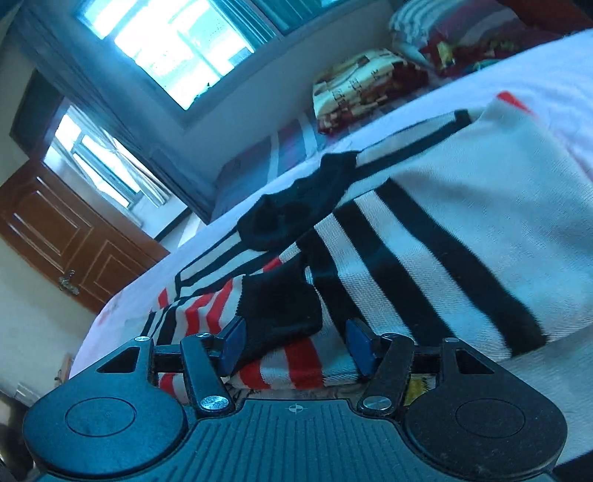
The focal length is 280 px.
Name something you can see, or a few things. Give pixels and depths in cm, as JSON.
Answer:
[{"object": "wooden door", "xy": [63, 240], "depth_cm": 161.3}, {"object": "black collar", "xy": [297, 203], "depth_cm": 29.6}, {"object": "black cuff", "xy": [278, 308], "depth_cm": 20.3}, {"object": "sweater", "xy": [463, 222], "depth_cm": 15.6}]

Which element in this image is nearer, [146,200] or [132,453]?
[132,453]

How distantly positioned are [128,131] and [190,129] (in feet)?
1.412

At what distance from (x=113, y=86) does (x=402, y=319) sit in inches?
79.96

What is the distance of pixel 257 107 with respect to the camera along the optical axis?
1.554 metres

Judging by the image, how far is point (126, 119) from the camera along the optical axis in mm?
1369

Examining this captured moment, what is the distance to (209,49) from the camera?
1.437 meters

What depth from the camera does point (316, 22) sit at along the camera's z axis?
3.934 ft

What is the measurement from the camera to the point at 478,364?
0.067 metres

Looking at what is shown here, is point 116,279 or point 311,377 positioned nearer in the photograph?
point 311,377

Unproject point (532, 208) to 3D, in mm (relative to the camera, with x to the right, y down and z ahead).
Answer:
(144, -29, 122)

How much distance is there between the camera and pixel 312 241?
0.231 m

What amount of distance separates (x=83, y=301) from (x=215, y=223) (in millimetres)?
2022

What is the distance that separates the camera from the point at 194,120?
1591 millimetres

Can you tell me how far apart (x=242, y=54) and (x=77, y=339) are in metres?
2.417

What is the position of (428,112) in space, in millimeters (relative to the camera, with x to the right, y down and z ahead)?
(148, -162, 256)

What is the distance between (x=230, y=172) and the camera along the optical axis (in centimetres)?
162.4

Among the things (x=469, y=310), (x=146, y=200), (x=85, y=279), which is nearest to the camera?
(x=469, y=310)
